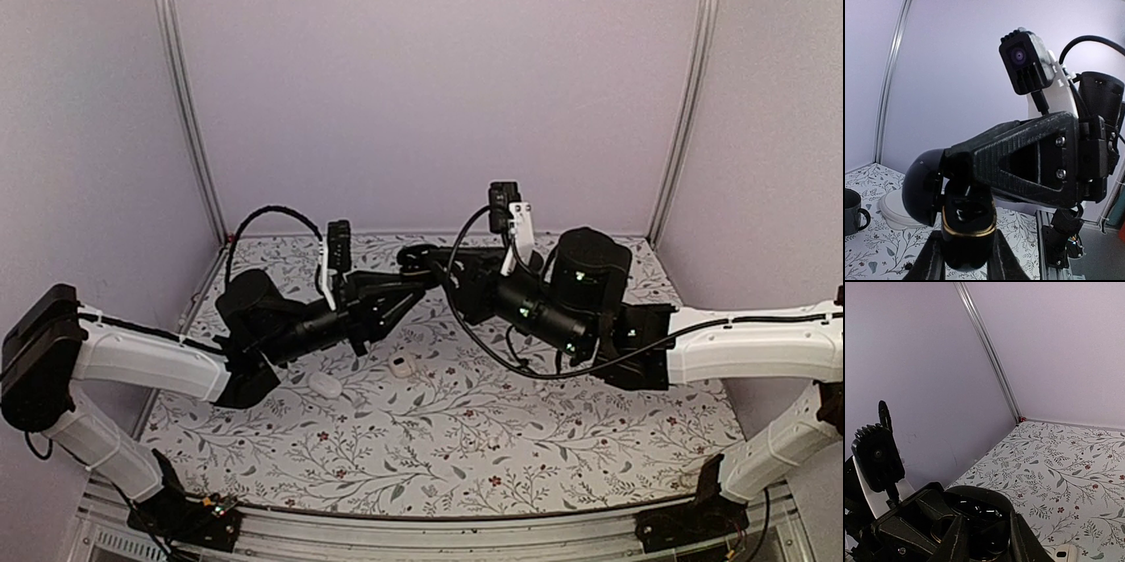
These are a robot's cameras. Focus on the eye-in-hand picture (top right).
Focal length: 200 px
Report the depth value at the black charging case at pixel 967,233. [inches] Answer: Roughly 2.6in.
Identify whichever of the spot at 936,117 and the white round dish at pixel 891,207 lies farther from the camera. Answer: The spot at 936,117.
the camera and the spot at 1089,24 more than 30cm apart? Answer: Yes.
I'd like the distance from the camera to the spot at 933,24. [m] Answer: Roughly 0.695m.
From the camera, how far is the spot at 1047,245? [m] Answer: Roughly 0.511m.
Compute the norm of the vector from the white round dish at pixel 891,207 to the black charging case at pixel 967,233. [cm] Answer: Roughly 51.4cm.
